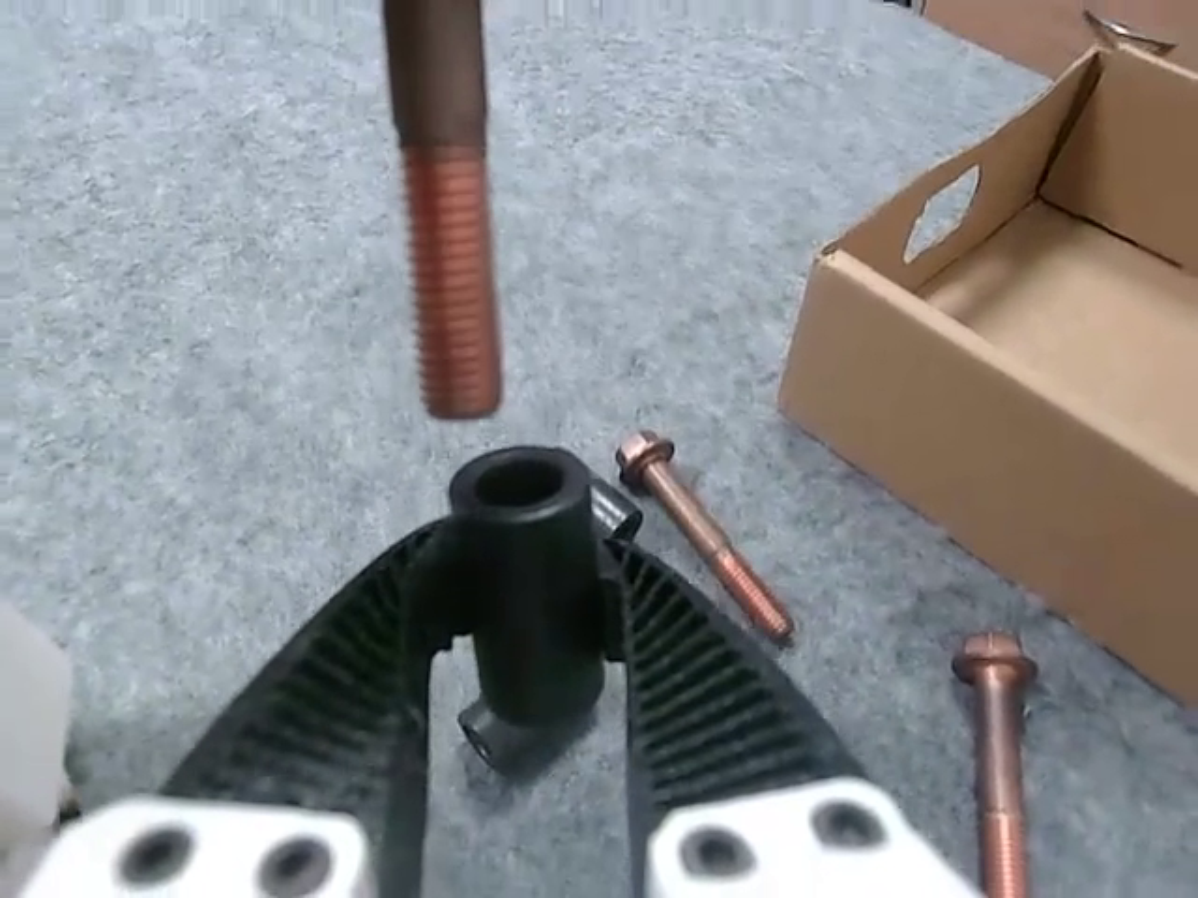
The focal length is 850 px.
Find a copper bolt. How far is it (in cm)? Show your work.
Position in the image: (642, 457)
Endpoints: (626, 440), (790, 618)
Apparent size = sqrt((790 - 626)^2 + (618 - 440)^2) = 242 px
Real size ≈ 7.0 cm
Distance = focal length * real size / apparent size = 850 * 7.0 / 242 = 24.6 cm
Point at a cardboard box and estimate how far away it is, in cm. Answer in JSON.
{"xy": [1004, 373], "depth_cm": 20.8}
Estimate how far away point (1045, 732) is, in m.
0.216
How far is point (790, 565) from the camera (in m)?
0.246
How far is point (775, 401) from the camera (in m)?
0.286
